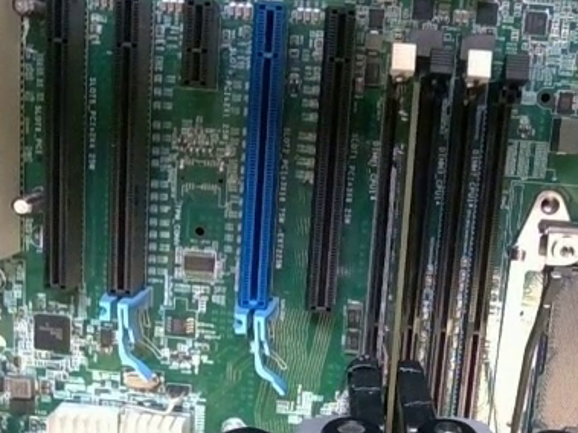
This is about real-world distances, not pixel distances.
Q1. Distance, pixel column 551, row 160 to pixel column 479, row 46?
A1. Roughly 0.041 metres.

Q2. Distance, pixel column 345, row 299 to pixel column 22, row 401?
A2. Roughly 0.113 metres.

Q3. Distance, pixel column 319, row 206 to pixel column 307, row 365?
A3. Roughly 0.052 metres.

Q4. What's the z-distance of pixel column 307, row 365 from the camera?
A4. Roughly 0.195 metres.

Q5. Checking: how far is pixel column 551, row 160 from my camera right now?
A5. Roughly 0.176 metres.

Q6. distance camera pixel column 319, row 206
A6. Roughly 0.183 metres.

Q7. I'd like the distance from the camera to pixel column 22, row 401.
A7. Roughly 0.206 metres.

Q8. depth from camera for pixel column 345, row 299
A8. Roughly 0.190 metres.

